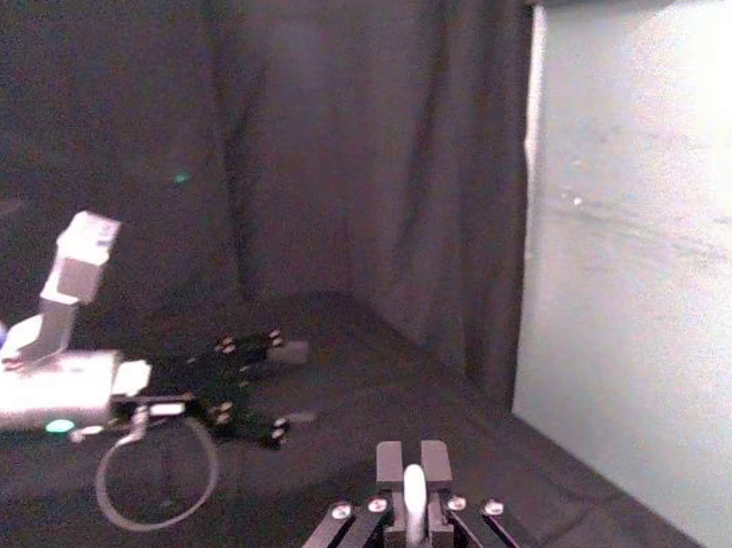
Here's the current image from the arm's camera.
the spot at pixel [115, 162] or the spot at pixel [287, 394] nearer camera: spot at pixel [287, 394]
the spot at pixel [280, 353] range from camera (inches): 18.6
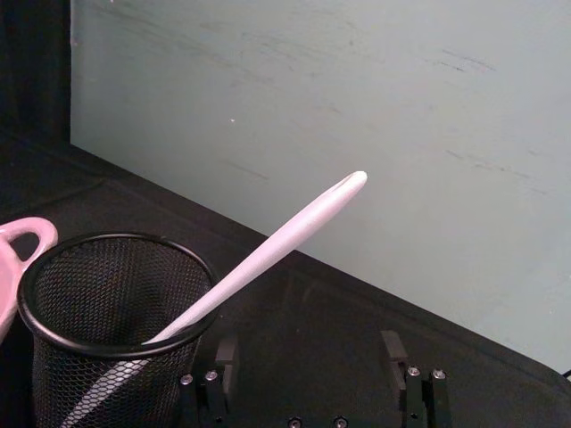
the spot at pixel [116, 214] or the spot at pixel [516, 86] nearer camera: spot at pixel [116, 214]
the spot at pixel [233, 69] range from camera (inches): 27.6
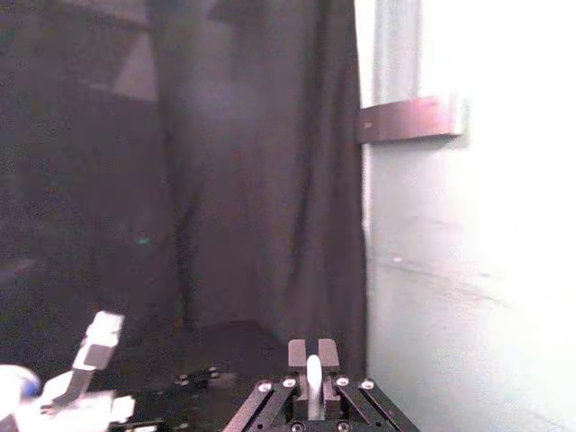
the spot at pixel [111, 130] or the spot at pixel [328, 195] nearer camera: spot at pixel [111, 130]
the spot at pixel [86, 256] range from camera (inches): 30.9
